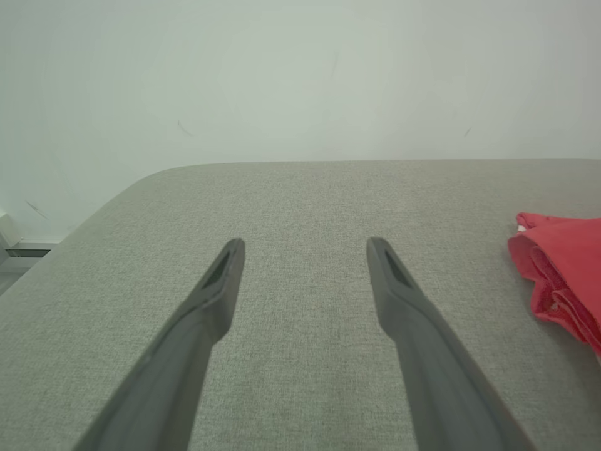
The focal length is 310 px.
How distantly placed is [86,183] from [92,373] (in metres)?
0.71

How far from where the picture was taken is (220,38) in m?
0.58

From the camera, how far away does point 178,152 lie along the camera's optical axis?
696 mm

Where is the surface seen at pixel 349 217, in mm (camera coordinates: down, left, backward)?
(-8, -53, -325)

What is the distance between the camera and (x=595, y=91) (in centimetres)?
56.4

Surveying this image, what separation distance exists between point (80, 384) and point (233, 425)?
11.0 cm

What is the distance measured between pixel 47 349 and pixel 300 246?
0.22m

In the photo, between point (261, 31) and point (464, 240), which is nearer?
point (464, 240)

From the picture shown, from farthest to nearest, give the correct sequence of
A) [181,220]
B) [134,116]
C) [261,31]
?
[134,116]
[261,31]
[181,220]

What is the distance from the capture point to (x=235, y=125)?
0.66m

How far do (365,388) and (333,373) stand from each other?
2.2cm

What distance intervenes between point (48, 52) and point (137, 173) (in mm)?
285

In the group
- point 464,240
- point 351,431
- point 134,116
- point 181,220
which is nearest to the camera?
point 351,431

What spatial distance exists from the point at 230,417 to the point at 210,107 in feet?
1.99

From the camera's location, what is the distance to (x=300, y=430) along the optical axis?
169mm

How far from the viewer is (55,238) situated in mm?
840

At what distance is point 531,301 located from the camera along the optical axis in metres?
0.21

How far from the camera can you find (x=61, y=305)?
257mm

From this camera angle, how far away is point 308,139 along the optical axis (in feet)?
2.17

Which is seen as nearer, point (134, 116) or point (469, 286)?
point (469, 286)

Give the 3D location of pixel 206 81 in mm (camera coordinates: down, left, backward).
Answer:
(-288, 188, -618)

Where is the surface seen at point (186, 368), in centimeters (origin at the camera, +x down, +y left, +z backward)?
(3.1, 2.5, -6.5)
